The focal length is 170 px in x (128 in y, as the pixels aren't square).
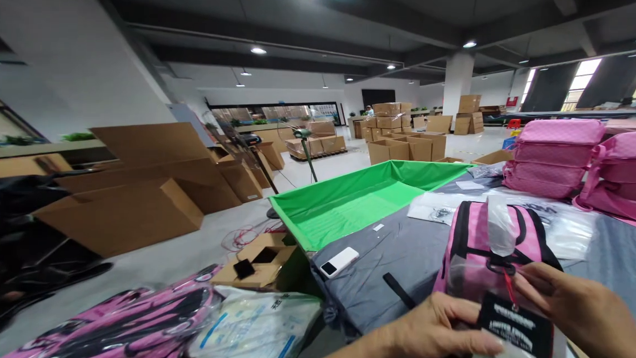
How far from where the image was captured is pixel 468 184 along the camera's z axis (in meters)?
1.022

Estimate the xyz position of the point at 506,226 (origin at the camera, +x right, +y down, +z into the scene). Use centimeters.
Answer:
(28.1, 10.2, 19.5)

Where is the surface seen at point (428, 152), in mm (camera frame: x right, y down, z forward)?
(1899, -627, 2689)

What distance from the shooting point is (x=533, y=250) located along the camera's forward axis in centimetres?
17.6

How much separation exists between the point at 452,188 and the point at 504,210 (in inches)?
41.05

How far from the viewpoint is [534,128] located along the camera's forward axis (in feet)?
1.939

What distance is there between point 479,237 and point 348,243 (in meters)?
0.644

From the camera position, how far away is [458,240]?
26.1 cm

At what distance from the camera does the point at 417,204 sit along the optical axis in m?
0.945

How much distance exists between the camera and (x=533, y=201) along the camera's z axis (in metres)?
0.684

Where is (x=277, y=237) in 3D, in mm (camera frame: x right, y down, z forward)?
(-288, 600, 1597)

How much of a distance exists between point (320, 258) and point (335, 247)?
0.258ft

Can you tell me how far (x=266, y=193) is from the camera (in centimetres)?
344.2

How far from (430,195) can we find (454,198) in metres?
0.153

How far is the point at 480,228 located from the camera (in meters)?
0.247

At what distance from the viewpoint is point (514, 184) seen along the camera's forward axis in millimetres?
828
